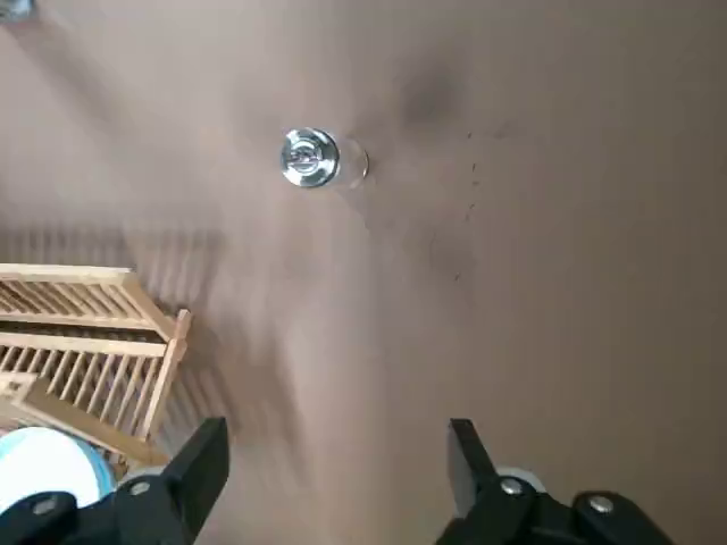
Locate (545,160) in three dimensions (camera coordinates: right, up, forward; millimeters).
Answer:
(214, 135, 519)

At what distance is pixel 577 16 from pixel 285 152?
0.368 metres

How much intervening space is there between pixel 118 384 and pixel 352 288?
0.341 meters

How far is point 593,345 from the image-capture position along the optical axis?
552mm

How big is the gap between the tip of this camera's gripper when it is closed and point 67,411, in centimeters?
36.3

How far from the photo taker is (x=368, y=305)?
587 mm

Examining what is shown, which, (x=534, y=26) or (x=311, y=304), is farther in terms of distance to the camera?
(x=311, y=304)

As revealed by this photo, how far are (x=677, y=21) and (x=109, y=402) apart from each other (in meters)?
0.814

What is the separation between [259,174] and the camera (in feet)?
1.883

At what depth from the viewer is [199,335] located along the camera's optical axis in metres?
0.633

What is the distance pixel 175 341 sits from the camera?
59.4cm

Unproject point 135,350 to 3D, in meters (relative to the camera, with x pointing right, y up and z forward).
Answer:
(-0.314, -0.104, 0.598)

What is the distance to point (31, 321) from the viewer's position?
625mm

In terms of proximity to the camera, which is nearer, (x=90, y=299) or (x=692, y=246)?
(x=692, y=246)

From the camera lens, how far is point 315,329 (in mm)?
605

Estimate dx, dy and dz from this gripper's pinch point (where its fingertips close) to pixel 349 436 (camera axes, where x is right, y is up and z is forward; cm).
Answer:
(-1.4, -17.8, 47.4)

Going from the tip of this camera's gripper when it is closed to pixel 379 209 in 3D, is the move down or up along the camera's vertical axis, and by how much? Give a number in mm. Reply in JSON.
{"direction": "up", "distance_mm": 137}

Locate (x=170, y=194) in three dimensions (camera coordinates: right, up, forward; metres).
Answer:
(-0.265, 0.109, 0.598)

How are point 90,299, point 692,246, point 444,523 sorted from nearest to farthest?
point 692,246
point 90,299
point 444,523

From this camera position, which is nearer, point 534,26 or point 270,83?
point 534,26

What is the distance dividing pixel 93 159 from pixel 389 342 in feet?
1.573

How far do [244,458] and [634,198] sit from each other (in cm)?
63.8

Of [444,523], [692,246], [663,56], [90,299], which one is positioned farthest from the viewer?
[444,523]

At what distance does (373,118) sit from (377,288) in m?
0.215

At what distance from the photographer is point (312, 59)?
1.759 ft

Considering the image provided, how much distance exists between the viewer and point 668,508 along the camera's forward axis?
1.903 feet

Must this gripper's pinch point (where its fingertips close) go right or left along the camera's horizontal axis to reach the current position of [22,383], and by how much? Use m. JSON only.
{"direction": "left", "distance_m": 0.274}
